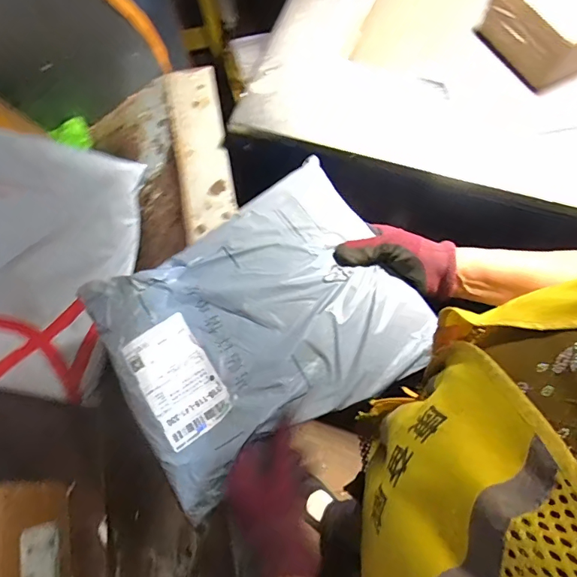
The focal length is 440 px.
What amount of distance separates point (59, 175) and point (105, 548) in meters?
0.465

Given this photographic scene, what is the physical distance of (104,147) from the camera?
73.2 cm

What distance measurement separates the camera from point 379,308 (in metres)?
0.460

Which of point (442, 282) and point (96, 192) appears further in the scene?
point (96, 192)

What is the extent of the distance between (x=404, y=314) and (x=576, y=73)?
504 mm

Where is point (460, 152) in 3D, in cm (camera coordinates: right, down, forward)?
(34.2, -27.1, 88.0)

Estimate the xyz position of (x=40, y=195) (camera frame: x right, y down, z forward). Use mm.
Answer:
(-320, -120, 573)

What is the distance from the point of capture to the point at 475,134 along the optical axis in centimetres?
82.6

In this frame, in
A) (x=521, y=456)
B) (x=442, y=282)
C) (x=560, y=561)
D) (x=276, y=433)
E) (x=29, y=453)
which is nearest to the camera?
(x=560, y=561)

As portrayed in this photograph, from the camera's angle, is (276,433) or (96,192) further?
(96,192)

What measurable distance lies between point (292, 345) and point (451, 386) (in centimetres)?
16.3

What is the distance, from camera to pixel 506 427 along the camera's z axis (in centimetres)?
26.0

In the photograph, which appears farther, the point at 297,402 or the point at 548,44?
the point at 548,44

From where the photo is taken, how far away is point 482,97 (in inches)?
29.64

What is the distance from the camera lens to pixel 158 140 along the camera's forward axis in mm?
672

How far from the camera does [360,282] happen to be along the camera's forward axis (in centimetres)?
46.8

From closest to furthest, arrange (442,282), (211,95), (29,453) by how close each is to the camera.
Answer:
(442,282) < (29,453) < (211,95)

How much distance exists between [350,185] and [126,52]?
1.306 feet

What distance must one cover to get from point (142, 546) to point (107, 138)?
60.2 cm

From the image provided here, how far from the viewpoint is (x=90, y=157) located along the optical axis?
0.566 metres

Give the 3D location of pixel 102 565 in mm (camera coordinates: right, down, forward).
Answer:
(-222, 331, 529)

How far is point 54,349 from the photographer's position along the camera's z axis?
605 millimetres

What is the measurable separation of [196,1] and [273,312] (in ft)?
5.361
